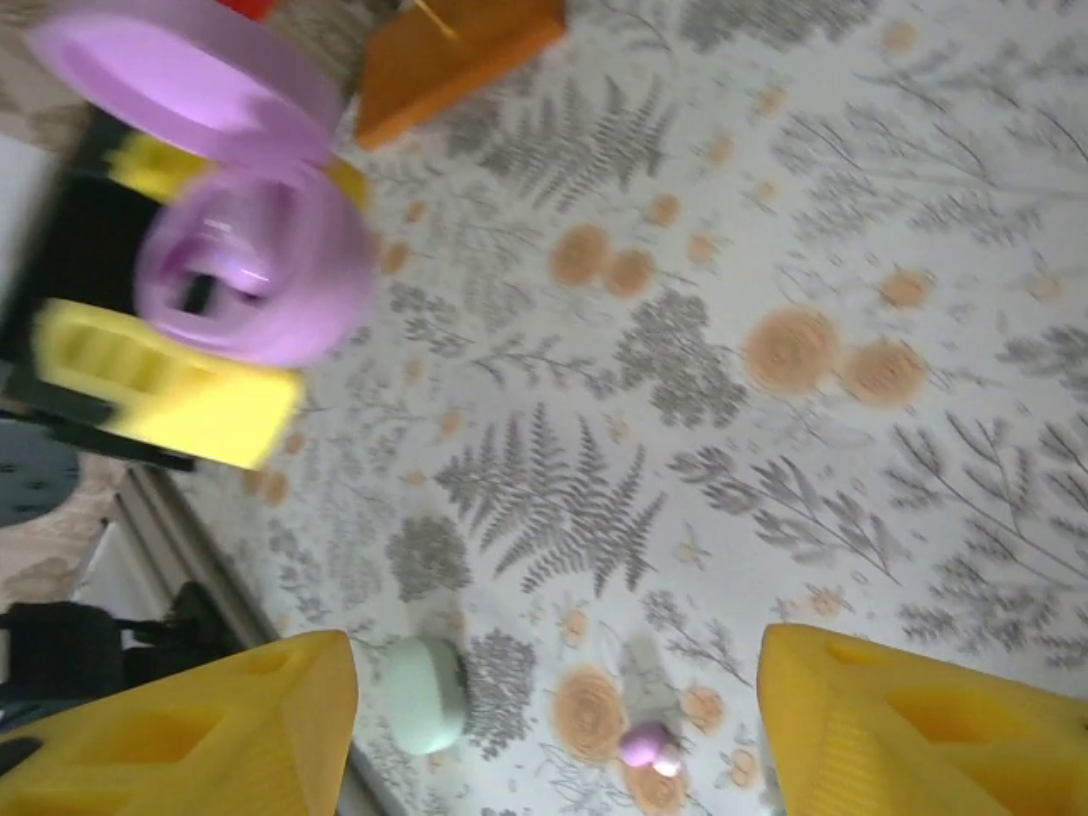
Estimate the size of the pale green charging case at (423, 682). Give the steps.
True span ≈ 5.6 cm
Opposite edges: (418, 638), (433, 751)
Apparent span = sqrt((433 - 418)^2 + (751 - 638)^2) = 114 px
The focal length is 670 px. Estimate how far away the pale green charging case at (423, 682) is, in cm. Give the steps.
Distance from the camera = focal length * true span / apparent span = 670 * 5.6 / 114 = 32.9 cm
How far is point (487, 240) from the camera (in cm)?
45.4
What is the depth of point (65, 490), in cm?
27.7
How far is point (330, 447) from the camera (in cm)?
49.2
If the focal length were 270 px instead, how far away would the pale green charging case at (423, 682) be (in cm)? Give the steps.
Distance from the camera = focal length * true span / apparent span = 270 * 5.6 / 114 = 13.3 cm
